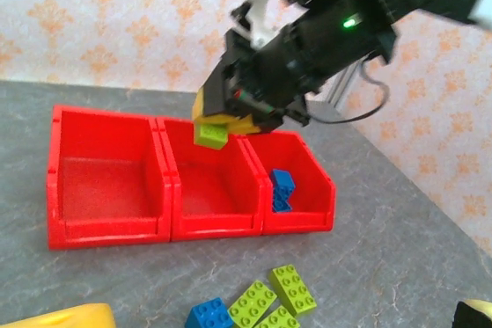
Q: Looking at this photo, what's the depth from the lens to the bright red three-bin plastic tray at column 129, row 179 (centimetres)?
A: 47.9
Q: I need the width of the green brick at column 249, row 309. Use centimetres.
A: 3.2
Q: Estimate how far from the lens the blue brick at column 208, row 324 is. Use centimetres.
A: 33.0
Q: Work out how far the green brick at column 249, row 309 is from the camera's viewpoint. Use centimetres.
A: 38.2
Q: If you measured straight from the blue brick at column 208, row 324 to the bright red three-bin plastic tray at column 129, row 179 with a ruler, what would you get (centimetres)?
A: 24.9
